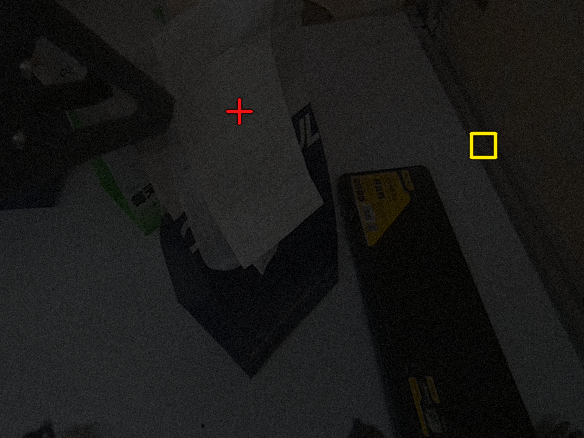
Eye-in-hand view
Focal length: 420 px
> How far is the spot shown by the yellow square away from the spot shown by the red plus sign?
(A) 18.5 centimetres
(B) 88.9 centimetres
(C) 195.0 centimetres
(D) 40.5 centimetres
(D)
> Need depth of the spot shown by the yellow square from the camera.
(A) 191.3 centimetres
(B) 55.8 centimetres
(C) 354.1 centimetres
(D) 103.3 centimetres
(B)
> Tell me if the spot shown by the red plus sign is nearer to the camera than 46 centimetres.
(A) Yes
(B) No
(A)
